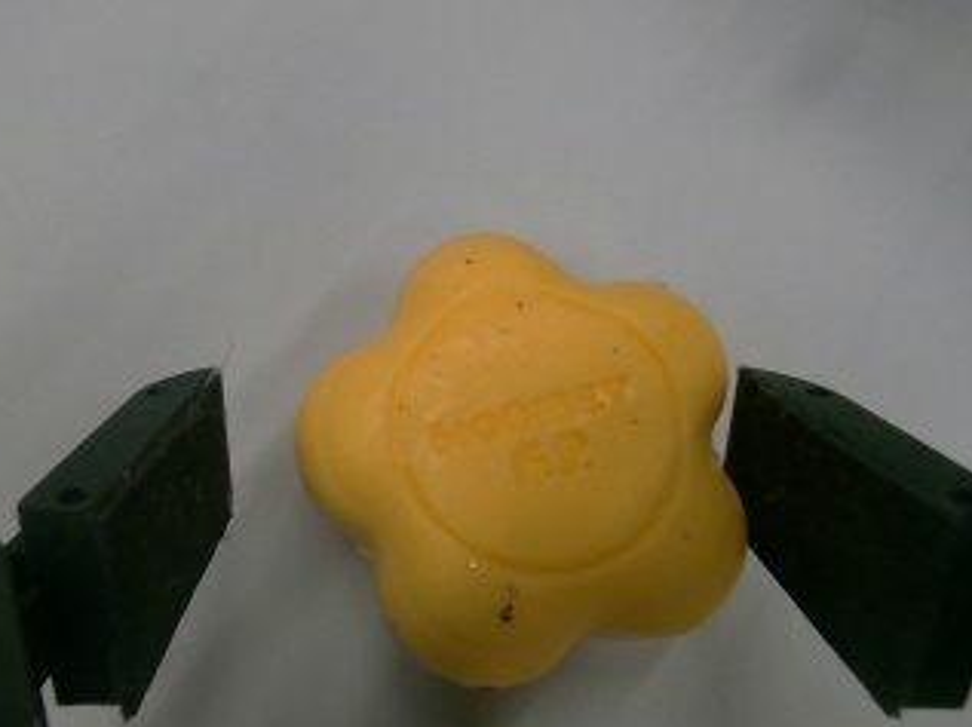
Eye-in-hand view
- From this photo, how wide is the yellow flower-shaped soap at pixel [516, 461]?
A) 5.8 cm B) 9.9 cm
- A
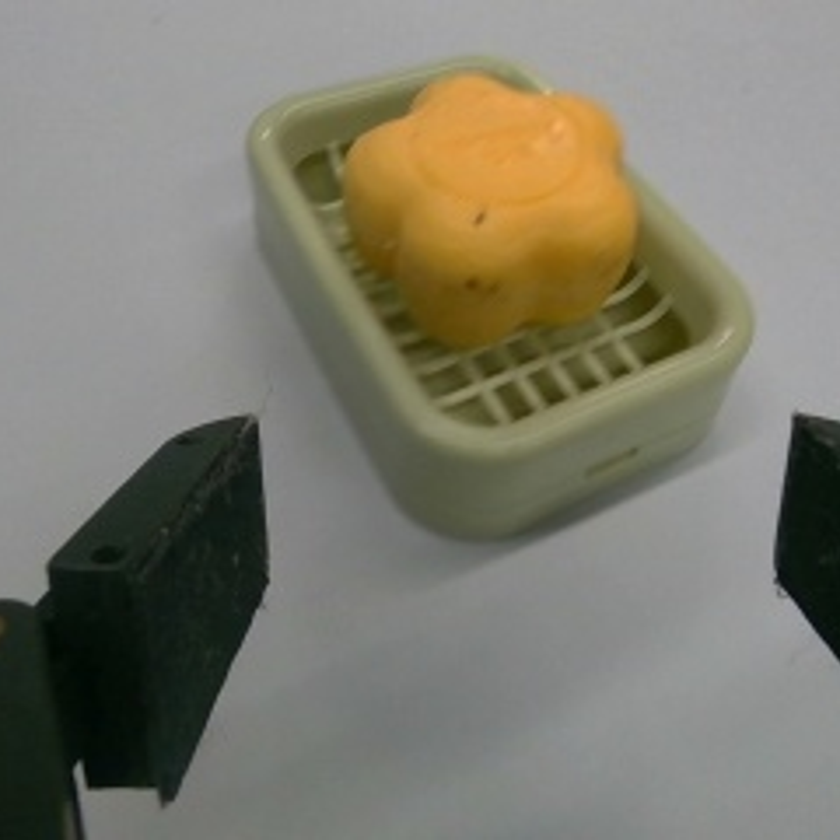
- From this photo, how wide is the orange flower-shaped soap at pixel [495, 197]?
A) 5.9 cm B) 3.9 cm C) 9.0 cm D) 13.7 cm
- A
